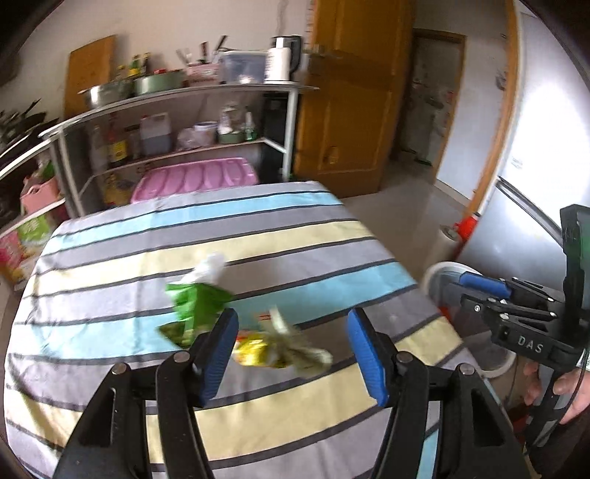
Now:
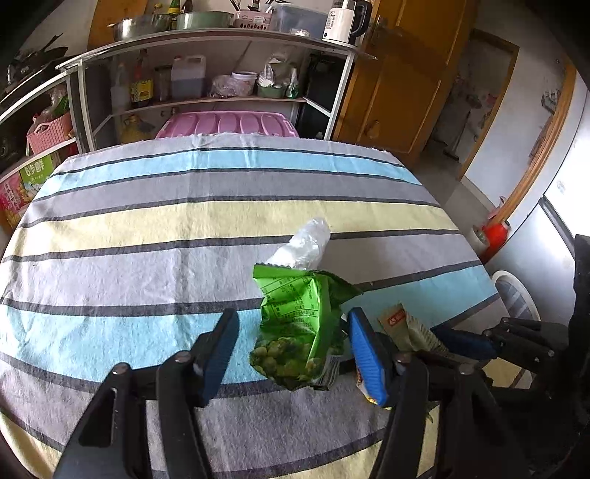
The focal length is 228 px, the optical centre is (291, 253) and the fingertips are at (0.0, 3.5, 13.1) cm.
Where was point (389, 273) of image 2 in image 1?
[273, 283]
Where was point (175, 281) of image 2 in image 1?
[135, 299]
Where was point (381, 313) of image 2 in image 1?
[255, 312]
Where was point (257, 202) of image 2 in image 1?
[187, 247]
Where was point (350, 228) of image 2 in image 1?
[248, 255]
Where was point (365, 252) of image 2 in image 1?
[258, 270]
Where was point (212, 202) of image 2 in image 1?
[160, 250]
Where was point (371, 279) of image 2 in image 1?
[254, 289]
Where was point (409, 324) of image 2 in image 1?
[272, 319]
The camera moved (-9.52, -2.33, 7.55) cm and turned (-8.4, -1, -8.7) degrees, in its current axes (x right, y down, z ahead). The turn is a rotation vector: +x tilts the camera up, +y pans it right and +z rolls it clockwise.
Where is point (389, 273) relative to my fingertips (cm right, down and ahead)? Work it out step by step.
In image 1: (273, 283)
Lens distortion: small
With the camera's turn undone = (273, 283) rotated by (8.4, 1, 8.7) degrees = (275, 247)
Shift in x = 275 − 389 = -114 px
Pixels from centre = 275 − 291 = -16 px
Depth = (focal length × move right − pixels from centre × move ahead) / shift = (228 × (-9.52) − (-16) × 7.55) / (-114) = (-2170.56 − (-120.8)) / (-114) = -2049.76 / (-114) = 18.0 cm
Right of the camera ≈ 8.3 cm
Down from the camera ≈ 1.7 cm
From the fingertips = (right, down, depth) − fingertips = (8.3, 1.7, 18.0) − (0.0, 3.5, 13.1) = (8.3, -1.8, 4.9) cm
Between the fingers? no
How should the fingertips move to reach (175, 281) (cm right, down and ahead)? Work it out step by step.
In image 1: (135, 299)
Lens distortion: too large to triangulate
Estimated depth ≈ 13.4 cm
Right of the camera ≈ -7.6 cm
Down from the camera ≈ 1.8 cm
From the fingertips = (right, down, depth) − fingertips = (-7.6, 1.8, 13.4) − (0.0, 3.5, 13.1) = (-7.6, -1.7, 0.3) cm
Between the fingers? no
